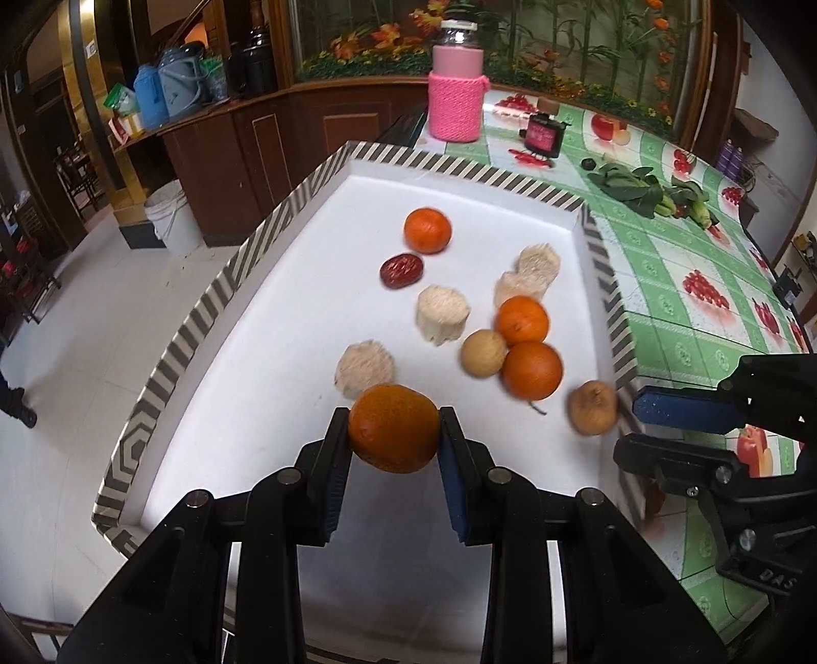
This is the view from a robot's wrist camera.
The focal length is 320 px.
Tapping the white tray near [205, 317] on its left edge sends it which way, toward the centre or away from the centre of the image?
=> toward the centre
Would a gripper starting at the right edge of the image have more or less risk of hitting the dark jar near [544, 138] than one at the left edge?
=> more
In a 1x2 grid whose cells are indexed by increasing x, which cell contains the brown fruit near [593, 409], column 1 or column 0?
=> column 1
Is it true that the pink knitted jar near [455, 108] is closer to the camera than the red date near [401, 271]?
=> no
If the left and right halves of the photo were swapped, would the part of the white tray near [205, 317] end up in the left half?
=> no
